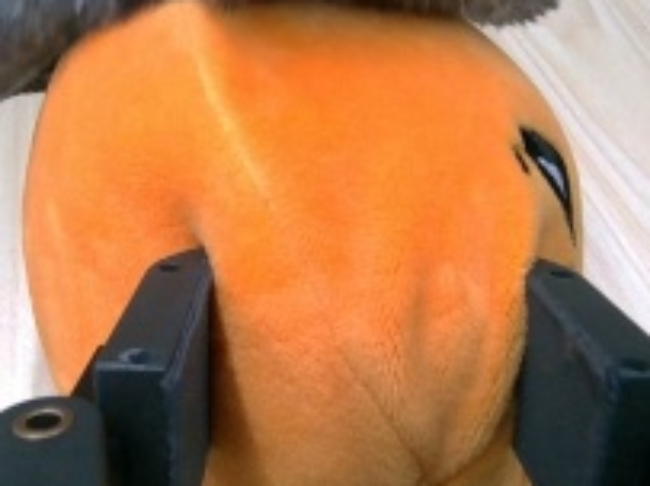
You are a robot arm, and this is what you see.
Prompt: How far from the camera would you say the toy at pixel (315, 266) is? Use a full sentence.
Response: The estimated depth of the toy at pixel (315, 266) from the camera is 84 millimeters.

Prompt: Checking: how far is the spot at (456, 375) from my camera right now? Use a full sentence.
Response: The range from the camera to the spot at (456, 375) is 87 millimeters.

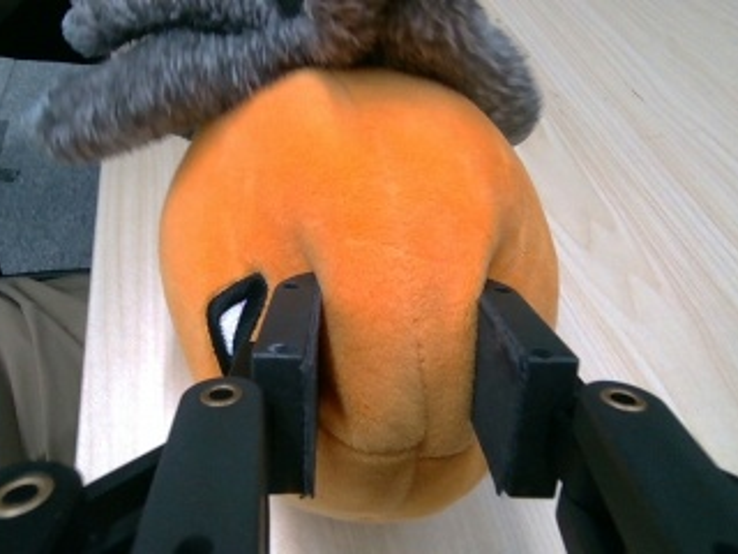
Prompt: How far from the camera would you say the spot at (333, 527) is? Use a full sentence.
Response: The estimated depth of the spot at (333, 527) from the camera is 166 millimeters.

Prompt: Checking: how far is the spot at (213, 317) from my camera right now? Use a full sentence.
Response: The range from the camera to the spot at (213, 317) is 97 millimeters.

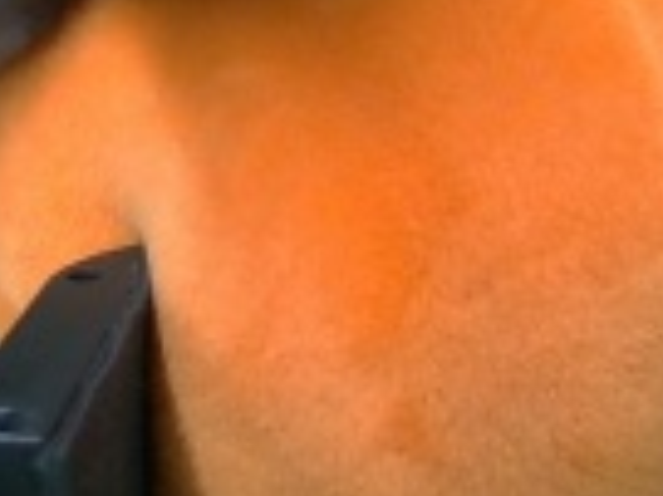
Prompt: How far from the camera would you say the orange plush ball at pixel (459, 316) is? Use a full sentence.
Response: The estimated depth of the orange plush ball at pixel (459, 316) from the camera is 81 millimeters.

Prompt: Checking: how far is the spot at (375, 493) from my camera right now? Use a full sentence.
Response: The range from the camera to the spot at (375, 493) is 80 millimeters.

